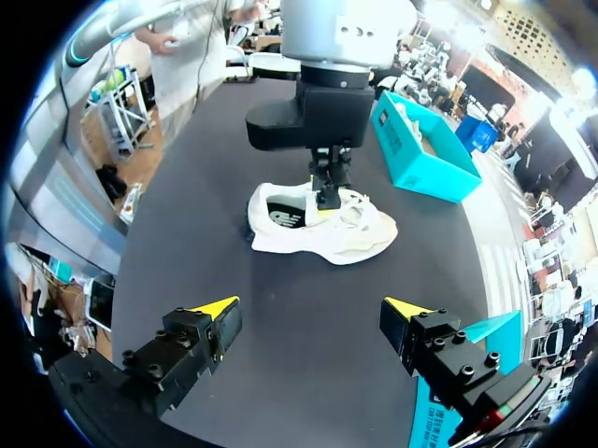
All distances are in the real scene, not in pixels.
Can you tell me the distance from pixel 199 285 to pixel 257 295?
0.108 m

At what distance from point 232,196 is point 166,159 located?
251mm

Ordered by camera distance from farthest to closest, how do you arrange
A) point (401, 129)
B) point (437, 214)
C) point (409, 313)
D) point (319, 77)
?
point (437, 214)
point (401, 129)
point (319, 77)
point (409, 313)

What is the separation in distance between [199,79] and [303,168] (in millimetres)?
784

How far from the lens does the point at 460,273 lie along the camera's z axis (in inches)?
16.76

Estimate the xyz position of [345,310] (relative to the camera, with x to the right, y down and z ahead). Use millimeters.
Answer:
(60, 147, 333)

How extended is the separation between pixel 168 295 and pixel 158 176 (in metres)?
0.298

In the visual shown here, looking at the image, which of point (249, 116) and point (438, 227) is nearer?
point (249, 116)

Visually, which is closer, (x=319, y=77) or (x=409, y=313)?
(x=409, y=313)

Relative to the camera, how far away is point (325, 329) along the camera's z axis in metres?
0.310

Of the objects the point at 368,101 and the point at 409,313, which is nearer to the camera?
the point at 409,313

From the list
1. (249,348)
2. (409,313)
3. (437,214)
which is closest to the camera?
(409,313)

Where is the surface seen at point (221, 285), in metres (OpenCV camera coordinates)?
(-0.157, 0.097, 0.307)

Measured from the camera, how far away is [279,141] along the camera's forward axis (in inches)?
6.33

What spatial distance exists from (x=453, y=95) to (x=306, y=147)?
573.2 centimetres

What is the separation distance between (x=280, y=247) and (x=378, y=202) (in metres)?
0.274

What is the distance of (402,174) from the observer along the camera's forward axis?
0.465 metres

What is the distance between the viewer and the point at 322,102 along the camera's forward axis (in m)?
0.134

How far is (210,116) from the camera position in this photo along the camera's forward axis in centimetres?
50.1

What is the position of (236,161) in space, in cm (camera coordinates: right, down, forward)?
(-18.3, -16.7, 43.4)

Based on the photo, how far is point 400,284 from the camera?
37.7 centimetres

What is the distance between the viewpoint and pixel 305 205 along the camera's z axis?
350 millimetres

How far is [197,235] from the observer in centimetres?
33.5
